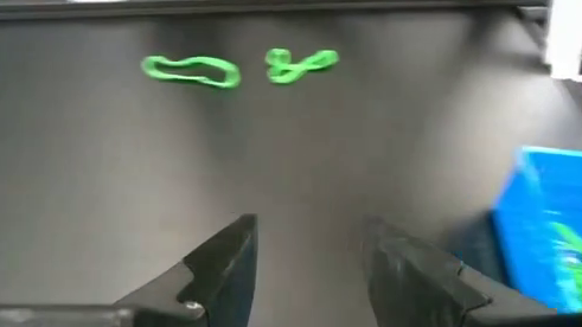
**Question:** Depth reading at the spot at pixel <37, 284>?
**Answer:** 22.6 cm

**Question:** Depth reading at the spot at pixel <552, 251>?
**Answer:** 20.9 cm

**Question:** Depth reading at the spot at pixel <148, 262>?
**Answer:** 24.0 cm

**Question:** Depth reading at the spot at pixel <206, 59>?
**Answer:** 32.7 cm

**Question:** Depth reading at the spot at pixel <104, 101>?
**Answer:** 30.1 cm

**Question:** Depth reading at the spot at pixel <519, 74>?
**Answer:** 36.5 cm

**Question:** Is the spot at pixel <133, 63> nearer than 20 cm to the camera or not? Write 1 for yes and 0 for no.
**Answer:** 0

